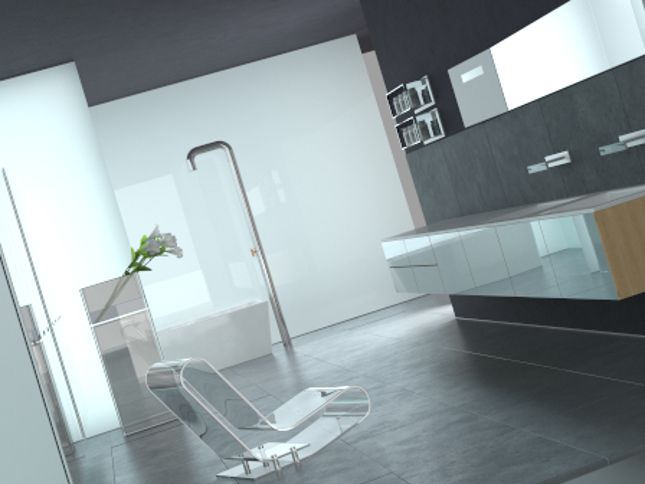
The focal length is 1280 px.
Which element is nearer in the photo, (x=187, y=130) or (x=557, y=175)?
(x=557, y=175)

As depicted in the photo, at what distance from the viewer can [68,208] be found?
1320 cm

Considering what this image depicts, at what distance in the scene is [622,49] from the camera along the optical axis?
799 cm

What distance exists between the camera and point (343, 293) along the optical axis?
57.7 ft

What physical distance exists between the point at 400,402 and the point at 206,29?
5.88 m

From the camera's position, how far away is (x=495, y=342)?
11114 mm

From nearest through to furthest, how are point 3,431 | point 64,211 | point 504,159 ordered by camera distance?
point 3,431 < point 504,159 < point 64,211

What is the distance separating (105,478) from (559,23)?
16.3 feet

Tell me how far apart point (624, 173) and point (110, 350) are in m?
5.84

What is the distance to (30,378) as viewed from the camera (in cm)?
678

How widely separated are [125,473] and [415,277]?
336 cm

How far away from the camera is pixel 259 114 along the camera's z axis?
17454 millimetres

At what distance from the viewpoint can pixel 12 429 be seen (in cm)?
675

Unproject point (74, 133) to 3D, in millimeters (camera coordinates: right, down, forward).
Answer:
(-2570, -1127, 13229)

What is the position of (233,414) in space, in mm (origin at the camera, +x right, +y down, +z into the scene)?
(-594, 1155, 8622)

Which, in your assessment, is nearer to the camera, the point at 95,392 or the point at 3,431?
the point at 3,431

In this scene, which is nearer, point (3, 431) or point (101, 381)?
point (3, 431)

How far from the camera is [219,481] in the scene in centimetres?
855

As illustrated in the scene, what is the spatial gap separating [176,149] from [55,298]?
196 inches

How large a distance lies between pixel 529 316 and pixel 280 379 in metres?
2.97

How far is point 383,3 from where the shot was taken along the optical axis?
1295 centimetres

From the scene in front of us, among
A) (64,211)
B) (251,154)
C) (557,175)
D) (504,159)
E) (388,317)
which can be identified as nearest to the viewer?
(557,175)

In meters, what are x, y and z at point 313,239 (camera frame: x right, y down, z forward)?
(-0.13, -0.03, 17.53)
